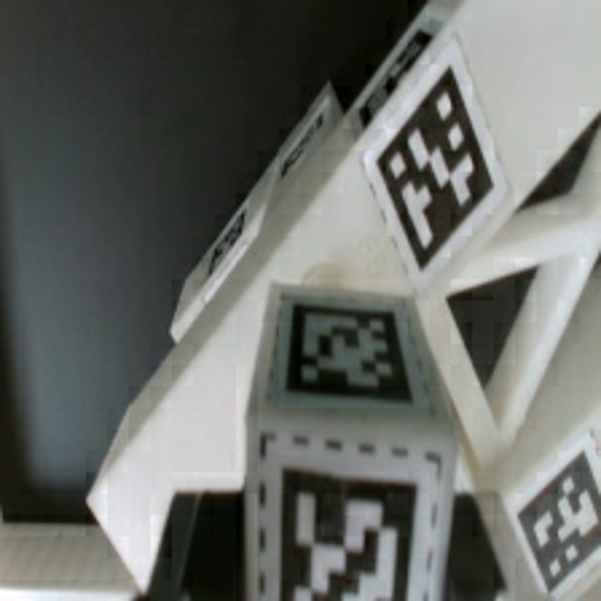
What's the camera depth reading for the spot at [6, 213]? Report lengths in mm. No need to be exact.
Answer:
212 millimetres
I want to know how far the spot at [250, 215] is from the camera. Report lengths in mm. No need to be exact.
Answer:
178 millimetres
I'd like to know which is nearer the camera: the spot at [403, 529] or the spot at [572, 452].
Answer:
the spot at [403, 529]
